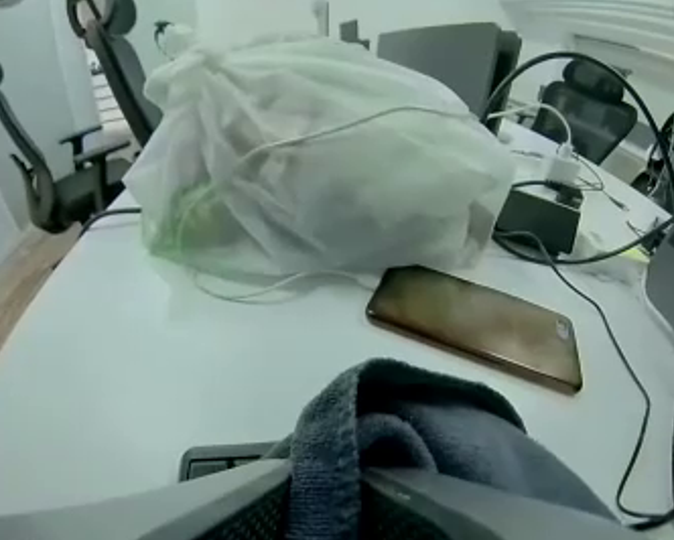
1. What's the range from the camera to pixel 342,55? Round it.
The camera is separated from pixel 342,55 by 22 cm.
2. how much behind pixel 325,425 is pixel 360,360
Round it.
Along the optical axis, pixel 360,360 is offset behind pixel 325,425 by 9 cm.
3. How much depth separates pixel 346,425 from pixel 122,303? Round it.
Compared with pixel 346,425, pixel 122,303 is farther from the lens by 12 cm.
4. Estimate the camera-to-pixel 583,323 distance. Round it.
Measured from the camera, pixel 583,323 is 22 cm away.
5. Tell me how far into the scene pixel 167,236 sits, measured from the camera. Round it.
Relative to the camera, pixel 167,236 sits at a depth of 24 cm.
